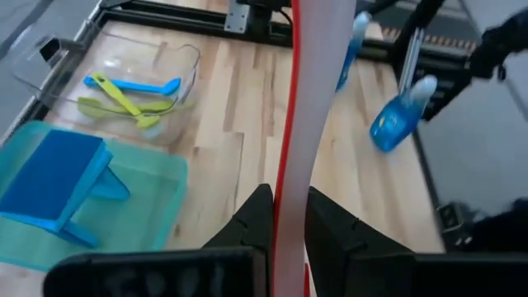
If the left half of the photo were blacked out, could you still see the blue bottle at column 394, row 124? Yes
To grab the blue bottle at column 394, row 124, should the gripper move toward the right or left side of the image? Right
